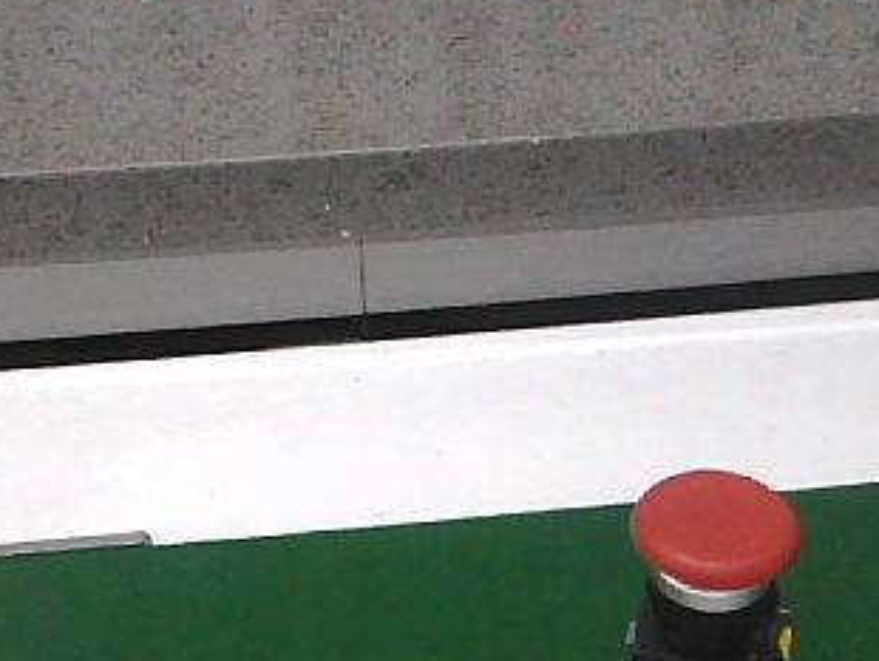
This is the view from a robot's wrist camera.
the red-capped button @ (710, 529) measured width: 3.7 centimetres.
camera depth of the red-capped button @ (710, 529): 32.7 centimetres.
